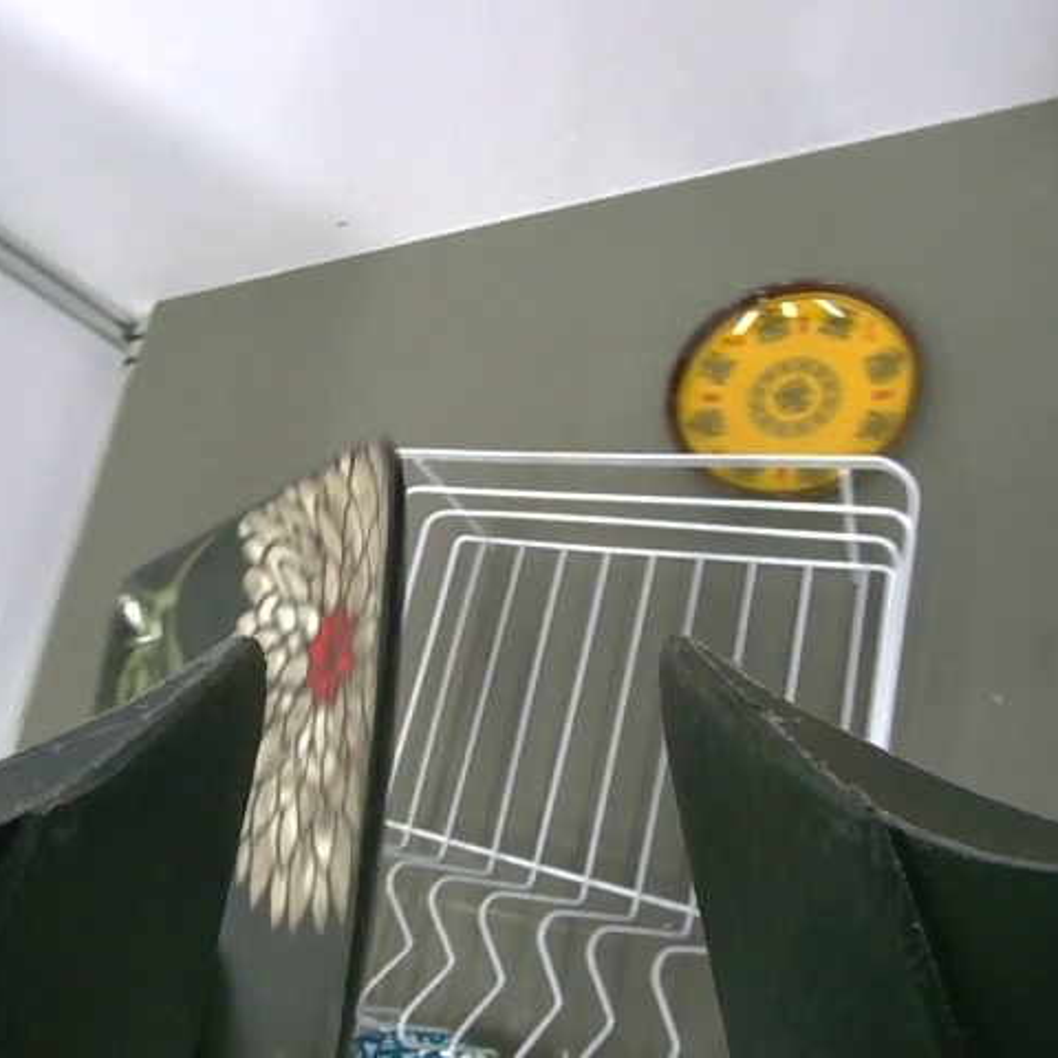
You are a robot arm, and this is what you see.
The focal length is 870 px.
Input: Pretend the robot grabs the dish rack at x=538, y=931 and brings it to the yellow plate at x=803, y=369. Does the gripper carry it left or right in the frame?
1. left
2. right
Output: 2
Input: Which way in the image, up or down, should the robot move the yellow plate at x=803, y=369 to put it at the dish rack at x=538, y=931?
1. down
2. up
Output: 1
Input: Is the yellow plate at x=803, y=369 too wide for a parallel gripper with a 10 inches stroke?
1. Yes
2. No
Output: 2
